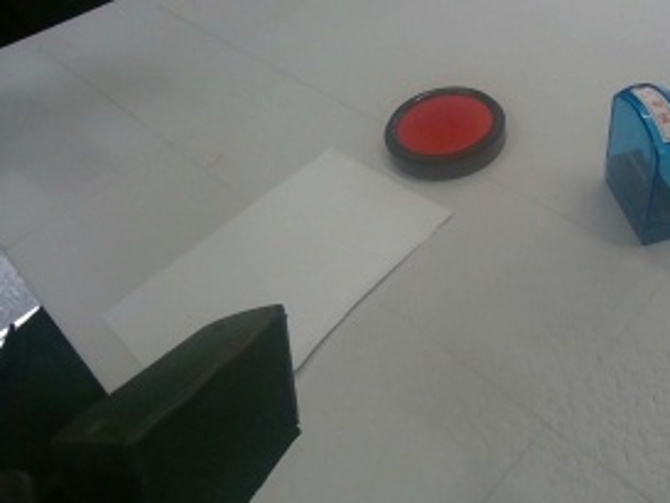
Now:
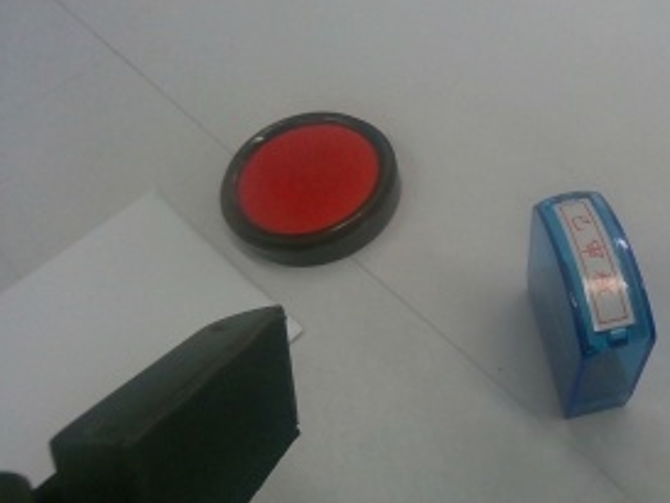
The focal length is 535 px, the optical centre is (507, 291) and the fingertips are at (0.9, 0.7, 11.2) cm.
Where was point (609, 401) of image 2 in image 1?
out of view
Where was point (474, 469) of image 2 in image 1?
[584, 277]
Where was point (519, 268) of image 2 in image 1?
[597, 166]
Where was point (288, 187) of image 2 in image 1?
[432, 128]
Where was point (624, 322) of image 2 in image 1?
out of view
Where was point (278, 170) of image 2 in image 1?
[424, 119]
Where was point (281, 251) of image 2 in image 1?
[432, 167]
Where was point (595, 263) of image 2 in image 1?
[659, 110]
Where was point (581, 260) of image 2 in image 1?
[650, 108]
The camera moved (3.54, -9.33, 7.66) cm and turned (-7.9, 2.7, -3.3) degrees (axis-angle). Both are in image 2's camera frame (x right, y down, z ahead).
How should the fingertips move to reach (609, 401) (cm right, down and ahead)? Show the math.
In image 1: out of view, so can't triangulate
Estimated depth: about 16.5 cm
Right of the camera = (x - centre x) * depth / focal length = (609 - 507) * 16.5 / 535 = 3.1 cm
Down from the camera = (y - centre y) * depth / focal length = (401 - 291) * 16.5 / 535 = 3.4 cm
From the fingertips = (right, down, depth) - fingertips = (3.1, 3.4, 16.5) - (0.9, 0.7, 11.2) = (2.2, 2.7, 5.3) cm
Between the fingers? no
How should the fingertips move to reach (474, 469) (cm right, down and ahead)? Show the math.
In image 1: (584, 277)
Lens distortion: small
Corrected for the turn = (584, 277) rotated by (7.9, -2.7, 3.3) degrees = (562, 207)
Disparity in y = 207 - 469 = -262 px
Pixels from centre = 207 - 291 = -84 px
Depth = (focal length * move down - pixels from centre * move ahead) / disparity = (535 * (-9.33) - (-84) * 7.66) / (-262) = (-4991.55 - (-643.44)) / (-262) = -4348.11 / (-262) = 16.6 cm
Right of the camera = (x - centre x) * depth / focal length = (474 - 507) * 16.6 / 535 = -1.0 cm
Down from the camera = (y - centre y) * depth / focal length = (469 - 291) * 16.6 / 535 = 5.5 cm
From the fingertips = (right, down, depth) - fingertips = (-1.0, 5.5, 16.6) - (0.9, 0.7, 11.2) = (-1.9, 4.8, 5.4) cm
Between the fingers? no
